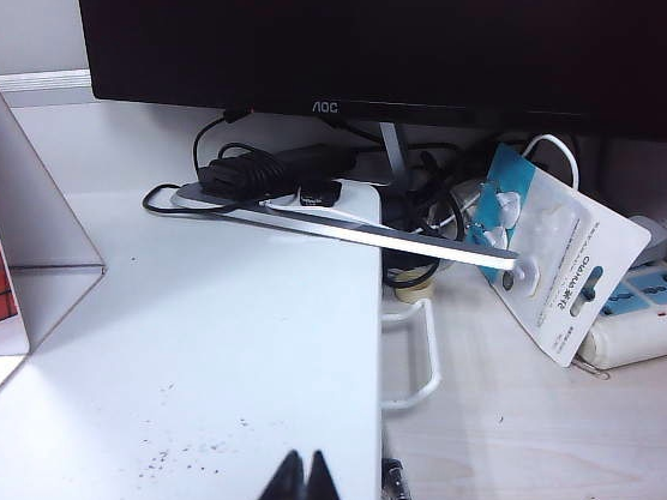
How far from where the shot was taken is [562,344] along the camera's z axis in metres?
0.36

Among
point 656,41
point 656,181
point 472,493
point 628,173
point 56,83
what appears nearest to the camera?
point 472,493

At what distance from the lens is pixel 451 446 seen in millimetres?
308

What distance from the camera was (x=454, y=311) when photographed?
0.43 m

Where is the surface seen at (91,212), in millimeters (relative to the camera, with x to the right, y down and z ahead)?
(-227, -35, 525)

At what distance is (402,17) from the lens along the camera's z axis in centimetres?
38.5

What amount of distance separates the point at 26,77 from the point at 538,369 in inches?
24.06

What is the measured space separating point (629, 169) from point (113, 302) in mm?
464

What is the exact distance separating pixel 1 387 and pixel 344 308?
0.632 ft

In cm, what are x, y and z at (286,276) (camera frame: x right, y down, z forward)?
(-3.3, 1.8, 38.2)

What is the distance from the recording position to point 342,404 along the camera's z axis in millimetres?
266

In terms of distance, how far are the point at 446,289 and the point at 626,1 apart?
0.789ft

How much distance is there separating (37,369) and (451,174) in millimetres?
387

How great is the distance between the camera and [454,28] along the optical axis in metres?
0.37

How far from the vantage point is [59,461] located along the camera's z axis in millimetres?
253

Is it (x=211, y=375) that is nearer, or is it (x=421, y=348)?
(x=211, y=375)

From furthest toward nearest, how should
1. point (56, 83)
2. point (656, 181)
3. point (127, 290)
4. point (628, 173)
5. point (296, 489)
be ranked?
point (56, 83) > point (628, 173) > point (656, 181) > point (127, 290) > point (296, 489)

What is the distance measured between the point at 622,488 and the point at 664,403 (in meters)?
0.08

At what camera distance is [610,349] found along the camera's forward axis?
34.0 centimetres

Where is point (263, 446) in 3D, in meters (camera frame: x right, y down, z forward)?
(-0.031, 0.088, 0.248)

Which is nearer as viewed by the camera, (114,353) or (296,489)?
(296,489)

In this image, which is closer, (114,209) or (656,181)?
(656,181)

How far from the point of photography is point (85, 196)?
569 millimetres
